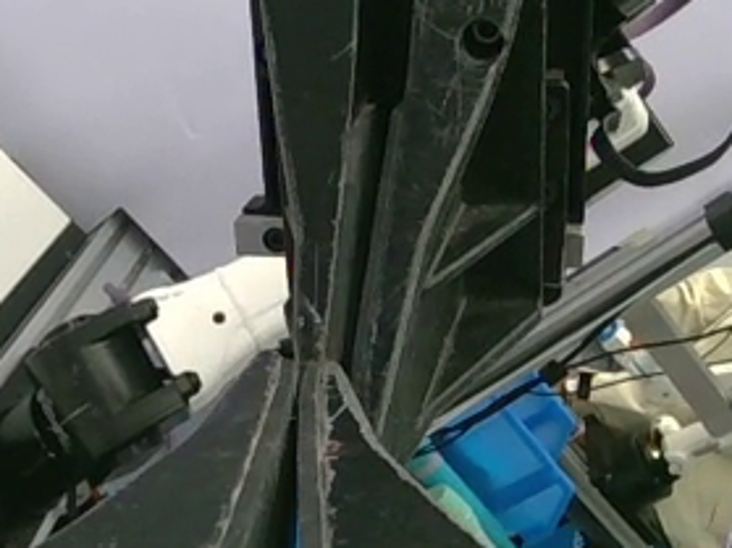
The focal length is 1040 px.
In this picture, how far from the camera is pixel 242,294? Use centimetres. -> 55.5 cm
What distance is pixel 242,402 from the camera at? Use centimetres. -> 12.1 cm
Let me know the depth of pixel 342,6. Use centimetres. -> 18.7 cm
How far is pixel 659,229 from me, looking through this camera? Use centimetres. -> 80.4 cm
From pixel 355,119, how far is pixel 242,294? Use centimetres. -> 37.7 cm
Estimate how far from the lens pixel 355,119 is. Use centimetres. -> 18.6 cm
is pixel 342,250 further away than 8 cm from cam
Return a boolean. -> true
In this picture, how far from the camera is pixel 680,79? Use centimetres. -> 75.6 cm
